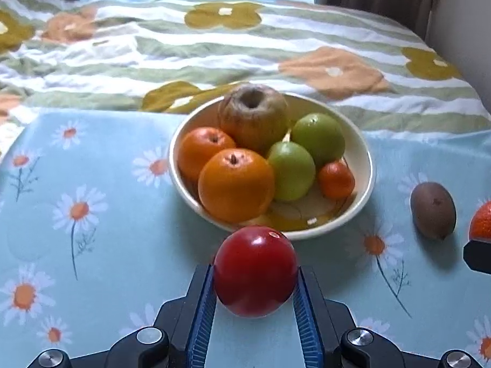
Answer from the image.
The red tomato: how wide? Use a full sentence. To grasp the red tomato, the gripper must open about 2.8 centimeters.
What's farther from the viewpoint: the daisy tablecloth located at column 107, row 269 or the red tomato? Use a full sentence. Comparing how far the daisy tablecloth and the red tomato are from the camera, the farther is the daisy tablecloth.
what is distance of the fruit bowl to the camera
Use a full sentence. The fruit bowl lies at roughly 31.5 centimeters from the camera.
